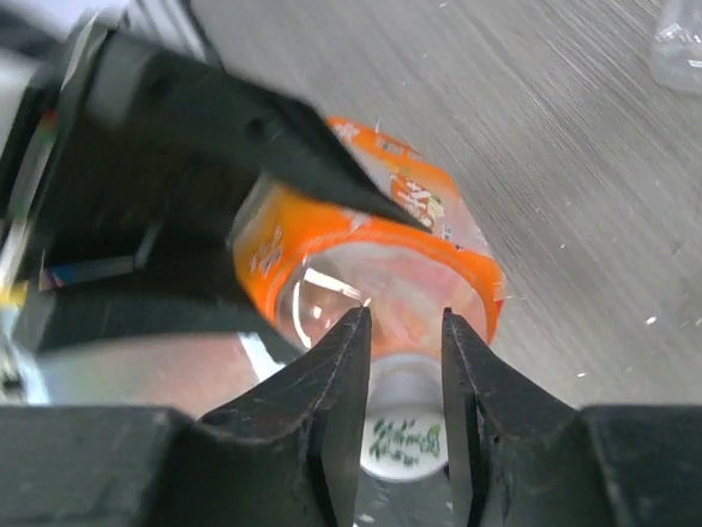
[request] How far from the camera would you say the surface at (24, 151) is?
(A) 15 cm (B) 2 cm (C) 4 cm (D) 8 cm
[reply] (A) 15 cm
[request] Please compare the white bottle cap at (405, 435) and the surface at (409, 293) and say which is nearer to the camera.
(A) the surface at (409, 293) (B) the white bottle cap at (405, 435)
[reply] (B) the white bottle cap at (405, 435)
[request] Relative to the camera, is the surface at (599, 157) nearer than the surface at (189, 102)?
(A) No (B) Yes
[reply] (A) No
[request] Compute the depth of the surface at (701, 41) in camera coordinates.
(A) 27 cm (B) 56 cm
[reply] (A) 27 cm
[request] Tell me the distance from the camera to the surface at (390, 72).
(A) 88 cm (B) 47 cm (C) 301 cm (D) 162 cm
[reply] (B) 47 cm
